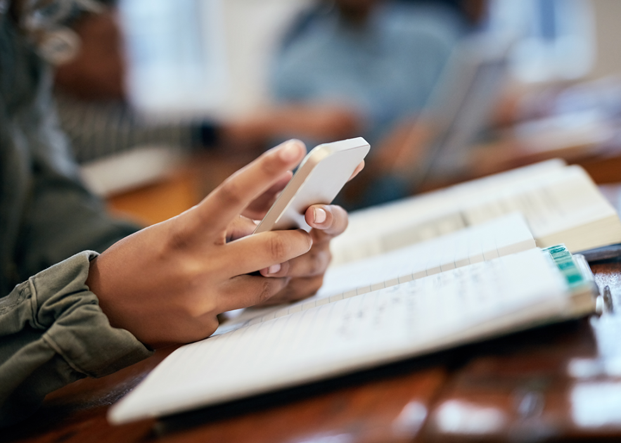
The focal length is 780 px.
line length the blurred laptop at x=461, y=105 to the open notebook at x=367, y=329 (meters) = 0.79
